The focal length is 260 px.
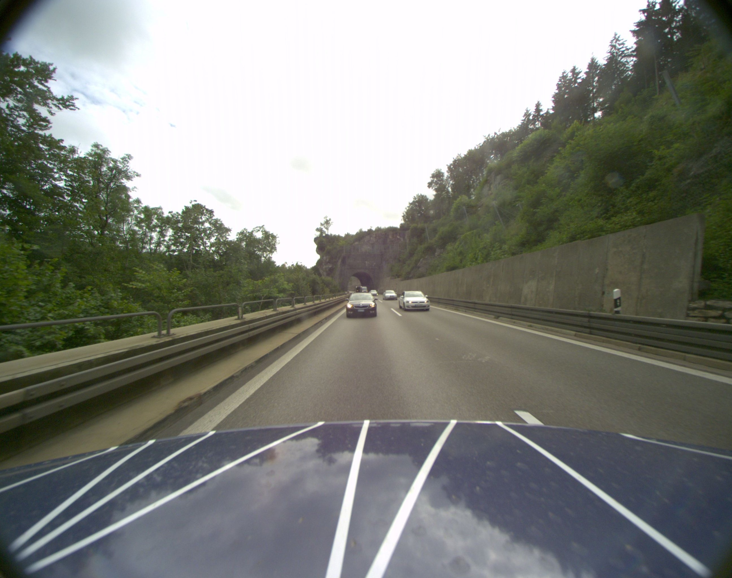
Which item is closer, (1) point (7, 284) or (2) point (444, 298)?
(1) point (7, 284)

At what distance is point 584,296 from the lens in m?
8.17

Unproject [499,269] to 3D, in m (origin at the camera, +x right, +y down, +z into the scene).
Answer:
(7.17, -1.19, 13.92)

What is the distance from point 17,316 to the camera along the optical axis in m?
5.38

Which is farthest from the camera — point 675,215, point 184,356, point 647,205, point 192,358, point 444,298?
point 444,298

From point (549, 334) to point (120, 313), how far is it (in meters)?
13.1

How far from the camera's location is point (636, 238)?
22.2 ft

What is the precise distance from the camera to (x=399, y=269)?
78.4 metres

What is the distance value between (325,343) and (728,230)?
10.6 metres

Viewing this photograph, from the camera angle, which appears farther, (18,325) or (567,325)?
(567,325)

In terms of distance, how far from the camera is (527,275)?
1130cm

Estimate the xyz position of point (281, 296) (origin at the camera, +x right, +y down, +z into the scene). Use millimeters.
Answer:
(-8259, 483, 24820)

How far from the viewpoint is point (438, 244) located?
44.7 metres

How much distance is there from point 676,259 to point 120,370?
1050cm

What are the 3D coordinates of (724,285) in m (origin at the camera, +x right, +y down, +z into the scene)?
(8.97, -0.16, 6.46)

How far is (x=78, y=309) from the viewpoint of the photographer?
22.0 feet

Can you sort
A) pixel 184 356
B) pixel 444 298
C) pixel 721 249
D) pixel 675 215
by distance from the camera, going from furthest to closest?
pixel 444 298
pixel 675 215
pixel 721 249
pixel 184 356

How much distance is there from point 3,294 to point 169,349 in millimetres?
3715

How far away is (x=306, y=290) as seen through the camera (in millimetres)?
31200

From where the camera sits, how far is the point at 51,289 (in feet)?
22.9

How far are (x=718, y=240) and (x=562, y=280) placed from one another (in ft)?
11.5

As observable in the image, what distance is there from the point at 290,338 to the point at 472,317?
976cm

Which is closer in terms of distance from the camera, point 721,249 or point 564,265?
point 721,249
